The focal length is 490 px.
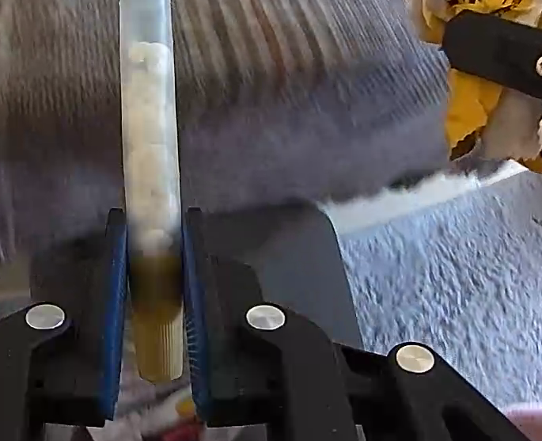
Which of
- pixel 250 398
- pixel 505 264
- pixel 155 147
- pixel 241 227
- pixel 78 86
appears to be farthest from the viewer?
pixel 505 264

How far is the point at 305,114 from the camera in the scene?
7.36 inches

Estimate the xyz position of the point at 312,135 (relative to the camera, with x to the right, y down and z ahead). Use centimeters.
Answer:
(1.8, -3.6, 21.1)

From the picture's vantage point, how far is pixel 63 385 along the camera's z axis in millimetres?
66

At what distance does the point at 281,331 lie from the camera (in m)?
0.079

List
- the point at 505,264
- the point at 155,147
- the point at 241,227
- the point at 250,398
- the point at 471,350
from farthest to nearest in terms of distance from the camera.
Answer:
the point at 505,264, the point at 471,350, the point at 241,227, the point at 155,147, the point at 250,398

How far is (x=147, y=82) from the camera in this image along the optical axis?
0.369ft

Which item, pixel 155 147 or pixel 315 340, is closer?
pixel 315 340

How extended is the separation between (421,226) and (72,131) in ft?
1.879

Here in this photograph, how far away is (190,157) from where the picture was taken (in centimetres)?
19.0

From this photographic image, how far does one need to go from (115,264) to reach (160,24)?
0.205 feet

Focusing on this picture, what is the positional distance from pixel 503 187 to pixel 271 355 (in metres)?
0.763

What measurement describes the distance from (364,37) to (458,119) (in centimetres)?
6.0

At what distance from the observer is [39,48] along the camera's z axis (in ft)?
0.439

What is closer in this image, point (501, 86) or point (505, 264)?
point (501, 86)

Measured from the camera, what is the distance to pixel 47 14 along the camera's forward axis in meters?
0.138

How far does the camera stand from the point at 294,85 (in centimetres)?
16.9

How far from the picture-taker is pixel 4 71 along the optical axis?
0.127 metres

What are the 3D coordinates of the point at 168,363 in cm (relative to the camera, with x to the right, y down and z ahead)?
(-2.3, 3.6, 11.7)

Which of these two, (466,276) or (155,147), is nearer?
(155,147)

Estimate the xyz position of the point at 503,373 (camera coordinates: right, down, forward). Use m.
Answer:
(0.334, 0.229, 0.614)

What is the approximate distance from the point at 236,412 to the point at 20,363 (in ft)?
0.107

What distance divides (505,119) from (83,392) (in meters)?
0.130
